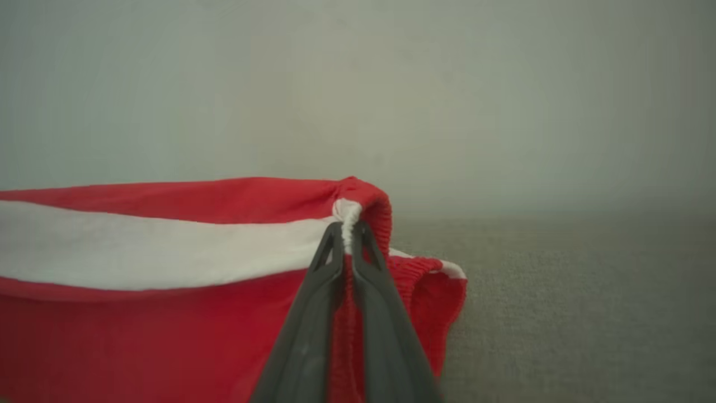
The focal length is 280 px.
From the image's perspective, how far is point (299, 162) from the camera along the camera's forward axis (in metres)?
0.384

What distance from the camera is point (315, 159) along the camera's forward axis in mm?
374
